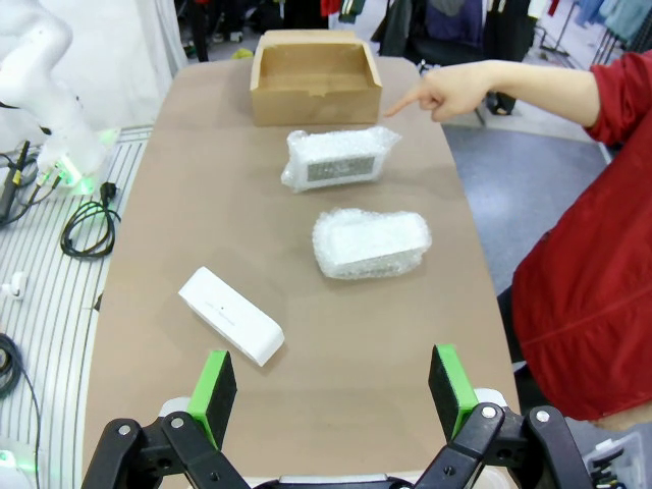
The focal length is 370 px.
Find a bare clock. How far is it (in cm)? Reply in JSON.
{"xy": [230, 314], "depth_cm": 41.8}
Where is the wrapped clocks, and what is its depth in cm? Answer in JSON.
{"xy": [337, 158], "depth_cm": 55.5}
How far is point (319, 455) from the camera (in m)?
0.40
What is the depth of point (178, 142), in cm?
67.0
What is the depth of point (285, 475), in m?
0.39
